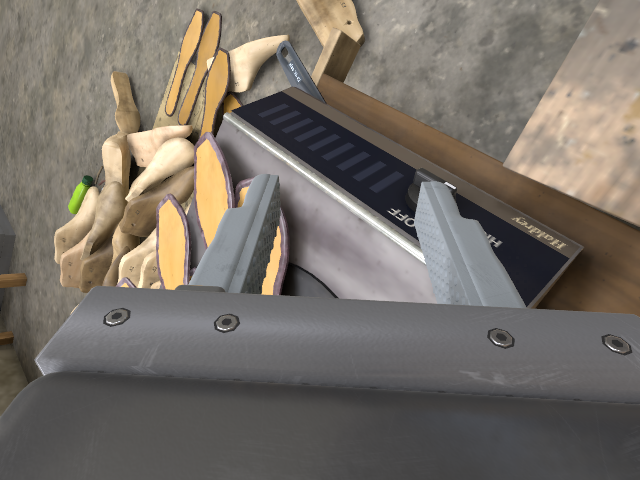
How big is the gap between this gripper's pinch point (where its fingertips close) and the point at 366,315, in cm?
9.3

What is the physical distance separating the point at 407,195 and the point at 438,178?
2.7cm

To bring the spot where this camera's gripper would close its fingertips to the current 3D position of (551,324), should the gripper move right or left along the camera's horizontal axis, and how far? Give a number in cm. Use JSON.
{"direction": "right", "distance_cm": 3.2}

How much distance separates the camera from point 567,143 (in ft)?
0.842

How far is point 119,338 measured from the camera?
0.224 ft

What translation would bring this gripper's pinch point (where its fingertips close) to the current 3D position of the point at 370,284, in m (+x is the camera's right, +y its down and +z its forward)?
(0.027, 0.052, 0.137)

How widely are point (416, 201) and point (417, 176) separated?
2.1 centimetres

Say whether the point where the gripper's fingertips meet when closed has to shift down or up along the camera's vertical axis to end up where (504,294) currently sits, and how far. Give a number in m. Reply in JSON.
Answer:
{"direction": "down", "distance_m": 0.031}

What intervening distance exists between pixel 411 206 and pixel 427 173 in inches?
1.11

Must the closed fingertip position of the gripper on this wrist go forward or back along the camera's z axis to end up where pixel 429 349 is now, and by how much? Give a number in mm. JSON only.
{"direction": "back", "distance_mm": 94}

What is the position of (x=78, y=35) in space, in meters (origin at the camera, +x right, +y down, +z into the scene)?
(-0.811, -0.687, 1.301)

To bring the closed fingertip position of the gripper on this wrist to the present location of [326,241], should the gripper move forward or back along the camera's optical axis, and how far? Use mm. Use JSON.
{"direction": "forward", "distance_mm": 162}

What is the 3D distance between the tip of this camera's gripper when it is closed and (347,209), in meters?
0.152

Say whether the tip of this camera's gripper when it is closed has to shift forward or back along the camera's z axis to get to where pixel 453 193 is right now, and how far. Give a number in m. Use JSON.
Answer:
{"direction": "forward", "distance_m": 0.128}

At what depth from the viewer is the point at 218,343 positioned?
68 millimetres

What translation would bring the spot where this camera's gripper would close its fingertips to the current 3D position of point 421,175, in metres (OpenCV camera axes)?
(0.067, -0.033, 0.140)

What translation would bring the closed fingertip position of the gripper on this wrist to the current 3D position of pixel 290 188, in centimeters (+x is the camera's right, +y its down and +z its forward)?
(-3.8, -2.9, 18.6)

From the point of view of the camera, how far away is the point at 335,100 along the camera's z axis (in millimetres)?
454

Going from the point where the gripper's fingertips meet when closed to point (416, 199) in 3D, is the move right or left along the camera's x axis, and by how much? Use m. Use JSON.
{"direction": "right", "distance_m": 0.064}

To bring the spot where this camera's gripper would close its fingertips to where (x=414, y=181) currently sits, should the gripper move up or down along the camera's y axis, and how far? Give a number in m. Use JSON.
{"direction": "up", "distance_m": 0.030}
